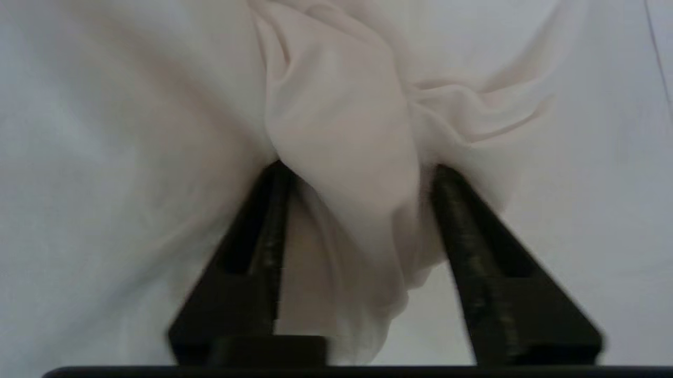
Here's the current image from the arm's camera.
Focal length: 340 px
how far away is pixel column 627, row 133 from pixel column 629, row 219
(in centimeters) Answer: I get 4 centimeters.
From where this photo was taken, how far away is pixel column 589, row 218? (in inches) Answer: The depth is 6 inches.
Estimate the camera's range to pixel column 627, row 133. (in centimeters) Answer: Close to 14 centimeters.
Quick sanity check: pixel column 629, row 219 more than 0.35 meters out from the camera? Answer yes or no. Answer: no
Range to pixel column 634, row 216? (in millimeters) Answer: Estimated at 143 millimeters.
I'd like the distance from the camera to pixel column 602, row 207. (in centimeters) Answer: That's 14 centimeters.
